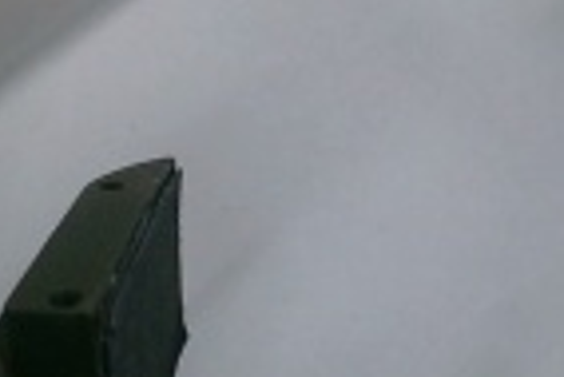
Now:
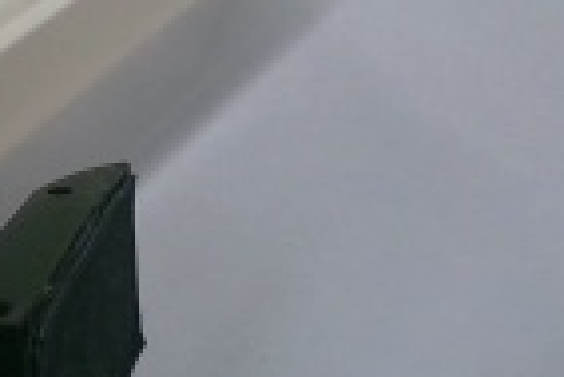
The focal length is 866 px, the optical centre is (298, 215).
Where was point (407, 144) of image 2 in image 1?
[380, 8]
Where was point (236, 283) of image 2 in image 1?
[200, 129]
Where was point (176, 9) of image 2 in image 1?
out of view
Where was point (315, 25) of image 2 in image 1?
out of view
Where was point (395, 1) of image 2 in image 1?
out of view
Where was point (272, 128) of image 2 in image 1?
out of view
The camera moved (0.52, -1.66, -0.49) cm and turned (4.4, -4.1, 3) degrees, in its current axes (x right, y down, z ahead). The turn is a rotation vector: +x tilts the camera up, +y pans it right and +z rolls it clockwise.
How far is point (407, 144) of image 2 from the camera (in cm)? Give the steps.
Match in image 1: (380, 8)
Lens distortion: small
With the camera's turn undone = (380, 8) rotated by (-4.4, 4.1, -3) degrees = (432, 70)
Shift in y = 70 - 144 = -74 px
Pixels from centre = 70 - 215 = -145 px
Depth = (focal length × move down - pixels from centre × move ahead) / shift = (866 × (-1.66) - (-145) × (-0.49)) / (-74) = (-1437.56 - 71.05) / (-74) = -1508.61 / (-74) = 20.4 cm
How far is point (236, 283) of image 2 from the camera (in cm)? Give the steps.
Match in image 1: (200, 129)
Lens distortion: small
With the camera's turn undone = (200, 129) rotated by (-4.4, 4.1, -3) degrees = (260, 200)
Shift in y = 200 - 283 = -83 px
Pixels from centre = 200 - 215 = -15 px
Depth = (focal length × move down - pixels from centre × move ahead) / shift = (866 × (-1.66) - (-15) × (-0.49)) / (-83) = (-1437.56 - 7.35) / (-83) = -1444.91 / (-83) = 17.4 cm
